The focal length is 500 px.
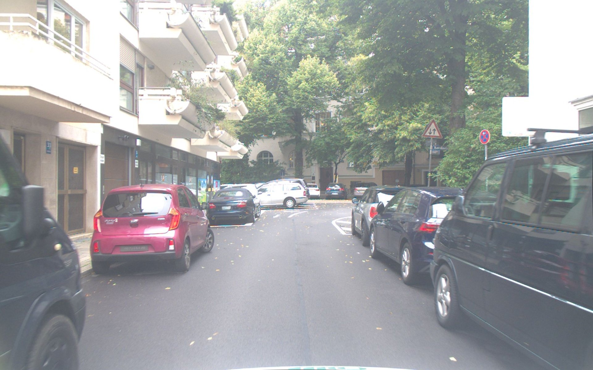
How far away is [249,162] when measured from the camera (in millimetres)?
60704

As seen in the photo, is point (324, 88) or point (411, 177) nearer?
point (324, 88)

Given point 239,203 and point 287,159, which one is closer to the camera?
point 239,203

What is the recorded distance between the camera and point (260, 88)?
1708 inches

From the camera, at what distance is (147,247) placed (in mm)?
8246

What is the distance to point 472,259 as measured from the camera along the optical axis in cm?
486

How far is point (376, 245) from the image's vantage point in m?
10.2

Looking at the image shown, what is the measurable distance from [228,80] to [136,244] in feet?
61.3

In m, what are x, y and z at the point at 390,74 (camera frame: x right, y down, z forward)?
(3.30, -3.81, 18.56)

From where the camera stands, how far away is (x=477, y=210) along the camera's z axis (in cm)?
498

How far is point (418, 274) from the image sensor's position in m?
7.40

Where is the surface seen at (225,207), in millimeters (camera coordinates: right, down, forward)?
(-2721, 877, 17991)

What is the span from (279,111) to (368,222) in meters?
32.2

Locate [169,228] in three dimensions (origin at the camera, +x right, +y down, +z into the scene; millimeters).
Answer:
(-2212, 745, 8355)

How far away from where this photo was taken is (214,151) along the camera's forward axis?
29.6 m

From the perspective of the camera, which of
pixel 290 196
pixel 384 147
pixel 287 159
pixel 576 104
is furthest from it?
pixel 287 159

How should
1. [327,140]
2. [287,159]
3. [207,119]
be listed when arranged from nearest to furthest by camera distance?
[207,119], [327,140], [287,159]

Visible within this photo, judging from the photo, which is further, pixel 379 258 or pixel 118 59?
pixel 118 59

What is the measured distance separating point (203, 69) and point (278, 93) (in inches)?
1239

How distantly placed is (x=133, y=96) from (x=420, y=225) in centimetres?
1229

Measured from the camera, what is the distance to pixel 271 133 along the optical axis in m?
49.2

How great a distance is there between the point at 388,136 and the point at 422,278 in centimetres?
3249

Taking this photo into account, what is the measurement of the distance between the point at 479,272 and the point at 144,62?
51.3 feet
